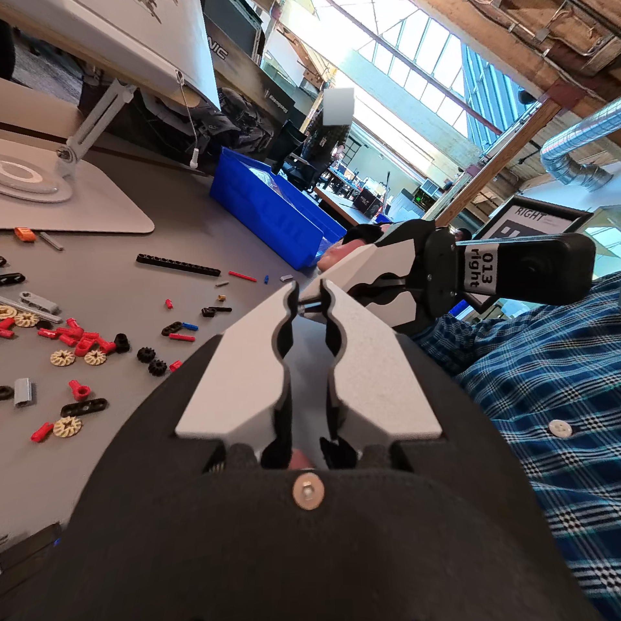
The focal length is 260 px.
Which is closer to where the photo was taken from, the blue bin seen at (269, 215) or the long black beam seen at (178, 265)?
The long black beam.

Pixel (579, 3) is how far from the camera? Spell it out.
Two hundred twenty-eight centimetres.

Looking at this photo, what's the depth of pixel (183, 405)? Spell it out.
Seven centimetres.

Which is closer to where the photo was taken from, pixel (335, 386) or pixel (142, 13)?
Pixel (335, 386).

